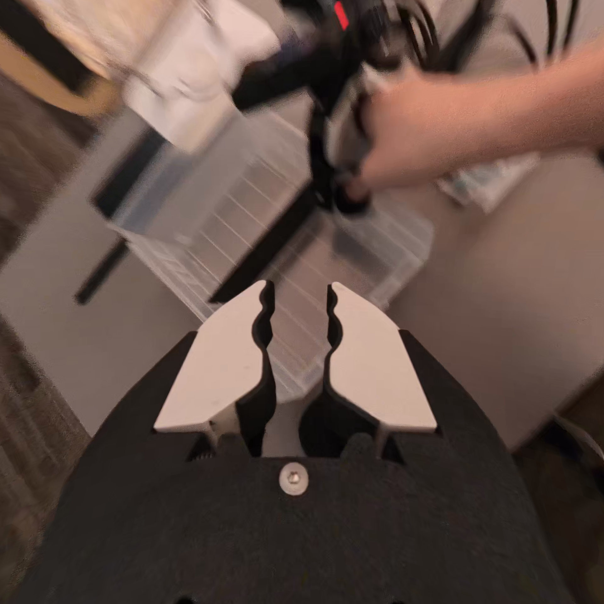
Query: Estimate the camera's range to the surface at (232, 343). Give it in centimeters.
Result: approximately 8.8 cm
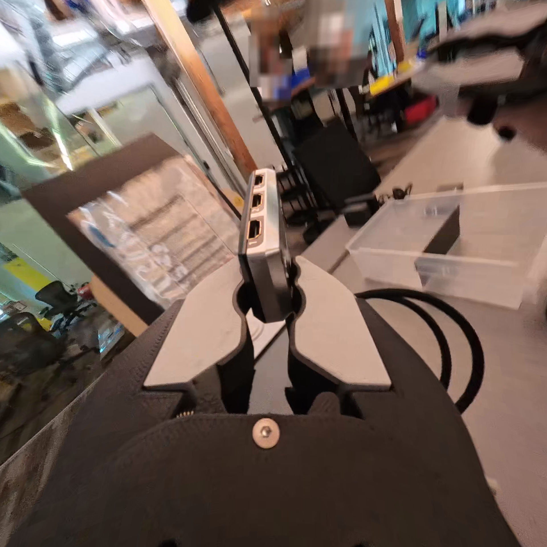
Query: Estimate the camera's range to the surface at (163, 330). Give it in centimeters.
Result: approximately 8.0 cm
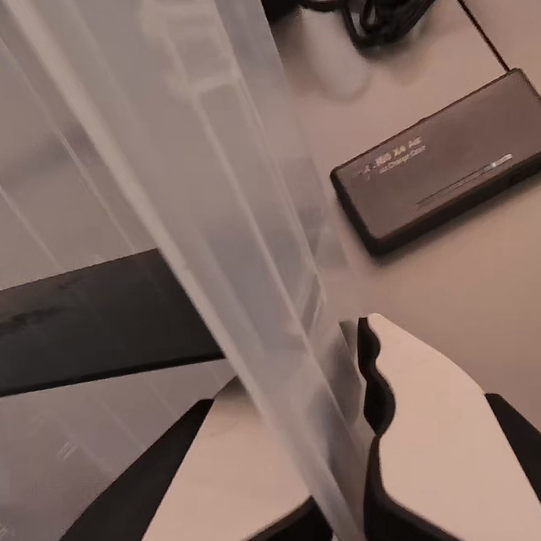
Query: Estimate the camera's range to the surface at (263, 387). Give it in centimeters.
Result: approximately 6.4 cm
